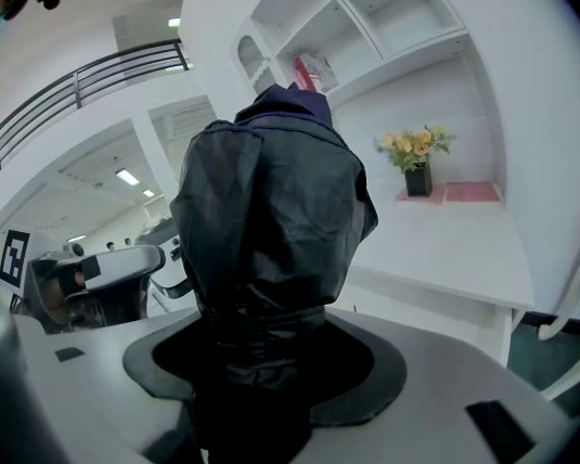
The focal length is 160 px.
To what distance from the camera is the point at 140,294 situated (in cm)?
12.8

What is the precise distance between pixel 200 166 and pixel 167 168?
6.480 ft

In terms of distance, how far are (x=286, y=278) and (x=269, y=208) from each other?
32mm

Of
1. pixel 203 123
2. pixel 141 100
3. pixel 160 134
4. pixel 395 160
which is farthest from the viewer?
pixel 203 123

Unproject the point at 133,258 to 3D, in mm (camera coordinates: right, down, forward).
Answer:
(-145, 27, 113)

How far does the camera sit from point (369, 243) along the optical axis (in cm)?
49.9

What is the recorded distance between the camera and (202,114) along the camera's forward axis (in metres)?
1.919

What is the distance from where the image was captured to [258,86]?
2.341 ft

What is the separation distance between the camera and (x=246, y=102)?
3.726 ft

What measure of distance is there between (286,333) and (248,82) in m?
1.152

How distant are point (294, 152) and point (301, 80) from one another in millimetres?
892

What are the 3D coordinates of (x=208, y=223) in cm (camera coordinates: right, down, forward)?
(-3.6, -0.3, 6.6)

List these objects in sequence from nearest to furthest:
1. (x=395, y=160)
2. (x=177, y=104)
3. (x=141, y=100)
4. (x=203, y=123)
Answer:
(x=395, y=160) < (x=141, y=100) < (x=177, y=104) < (x=203, y=123)

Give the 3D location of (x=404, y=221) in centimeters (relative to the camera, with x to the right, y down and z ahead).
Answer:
(39.6, -3.2, 51.5)

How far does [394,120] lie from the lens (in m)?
0.603

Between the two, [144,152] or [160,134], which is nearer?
[144,152]

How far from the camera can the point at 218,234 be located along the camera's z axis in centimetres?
6.7

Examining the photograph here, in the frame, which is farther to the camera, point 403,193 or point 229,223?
point 403,193

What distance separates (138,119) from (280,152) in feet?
7.409

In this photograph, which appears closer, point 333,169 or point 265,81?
point 333,169

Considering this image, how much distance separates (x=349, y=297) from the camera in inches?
19.55

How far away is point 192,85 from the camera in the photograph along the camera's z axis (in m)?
1.341

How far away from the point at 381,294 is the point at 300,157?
51.6 centimetres
